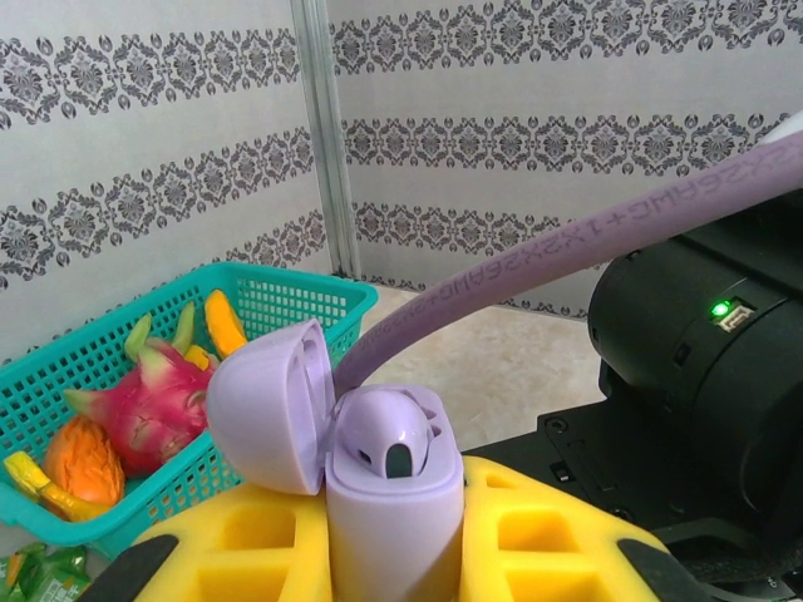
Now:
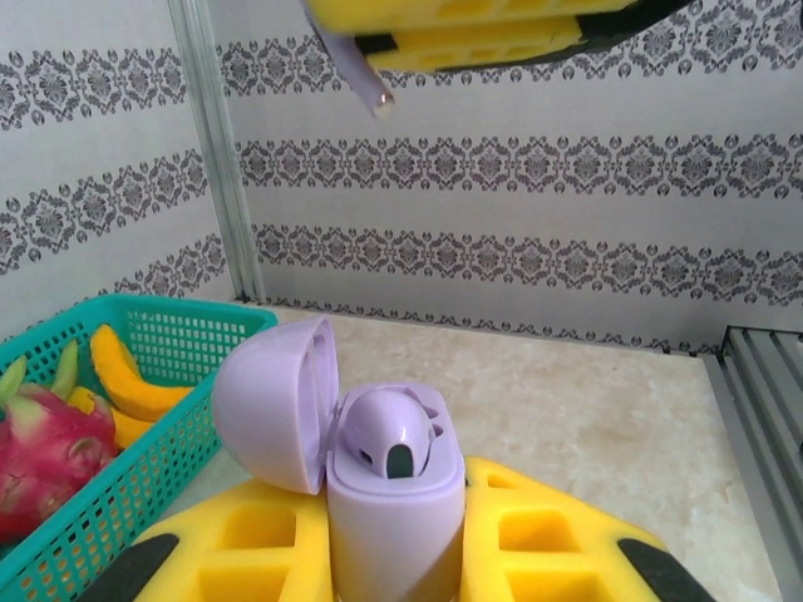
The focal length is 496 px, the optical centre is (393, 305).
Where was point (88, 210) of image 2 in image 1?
[208, 182]
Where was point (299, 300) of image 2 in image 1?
[393, 279]
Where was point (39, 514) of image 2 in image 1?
[161, 455]
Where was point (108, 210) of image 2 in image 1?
[225, 183]
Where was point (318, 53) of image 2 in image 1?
[429, 29]
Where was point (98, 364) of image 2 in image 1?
[211, 325]
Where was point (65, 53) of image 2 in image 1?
[197, 34]
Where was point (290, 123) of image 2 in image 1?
[397, 101]
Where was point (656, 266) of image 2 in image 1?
hidden
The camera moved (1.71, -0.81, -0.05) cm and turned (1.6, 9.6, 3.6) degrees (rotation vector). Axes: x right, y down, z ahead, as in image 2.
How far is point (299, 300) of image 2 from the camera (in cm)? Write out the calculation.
In image 1: (393, 279)
Lens distortion: small
With the camera's turn undone = (393, 279) rotated by (-1.6, -9.6, -3.6) degrees = (308, 295)
Disparity in x = 308 - 299 = 9 px, too small to triangulate
Depth by eye ≈ 85.6 cm
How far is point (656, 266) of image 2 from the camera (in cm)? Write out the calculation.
In image 1: hidden, so can't triangulate
Depth by eye ≈ 62.6 cm
